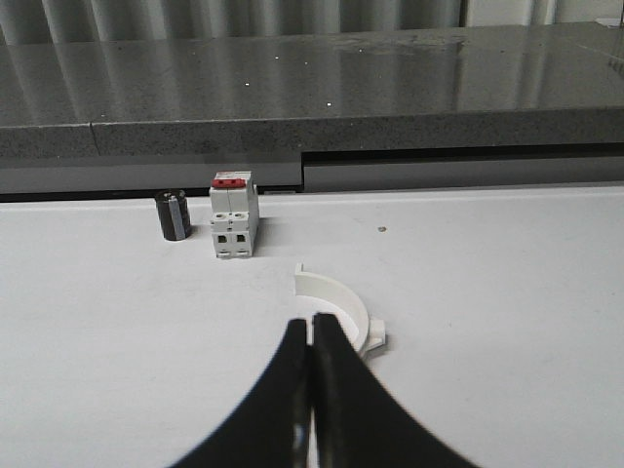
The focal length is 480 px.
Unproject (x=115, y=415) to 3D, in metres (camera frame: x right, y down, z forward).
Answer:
(-0.124, 0.124, 0.311)

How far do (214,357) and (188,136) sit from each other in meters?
0.273

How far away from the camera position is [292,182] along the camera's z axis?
57.9 centimetres

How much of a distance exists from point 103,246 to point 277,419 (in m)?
0.467

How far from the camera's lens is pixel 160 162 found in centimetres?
56.4

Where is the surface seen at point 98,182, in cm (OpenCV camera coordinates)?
(-25.4, -4.8, 58.5)

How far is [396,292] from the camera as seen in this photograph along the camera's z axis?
0.406 metres

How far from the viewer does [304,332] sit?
4.11 inches

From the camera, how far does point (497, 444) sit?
28.0 cm

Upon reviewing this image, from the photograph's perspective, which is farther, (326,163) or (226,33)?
(226,33)

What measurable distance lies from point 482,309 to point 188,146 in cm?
34.9

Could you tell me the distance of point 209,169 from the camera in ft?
1.862

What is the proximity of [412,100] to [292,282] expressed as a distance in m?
0.269

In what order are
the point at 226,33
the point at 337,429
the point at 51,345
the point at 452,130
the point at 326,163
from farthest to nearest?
the point at 226,33
the point at 326,163
the point at 452,130
the point at 51,345
the point at 337,429

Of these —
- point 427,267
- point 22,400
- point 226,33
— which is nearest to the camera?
point 22,400

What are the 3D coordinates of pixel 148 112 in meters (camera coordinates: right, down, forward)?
(-0.185, -0.127, 0.556)

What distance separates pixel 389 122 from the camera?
1.686 feet

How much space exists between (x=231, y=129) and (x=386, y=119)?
0.552ft

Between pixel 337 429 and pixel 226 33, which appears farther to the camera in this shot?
pixel 226 33

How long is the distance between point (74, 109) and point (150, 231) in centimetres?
19.2

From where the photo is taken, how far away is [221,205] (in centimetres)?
45.0

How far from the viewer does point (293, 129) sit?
523 millimetres

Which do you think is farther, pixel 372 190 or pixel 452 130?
pixel 372 190
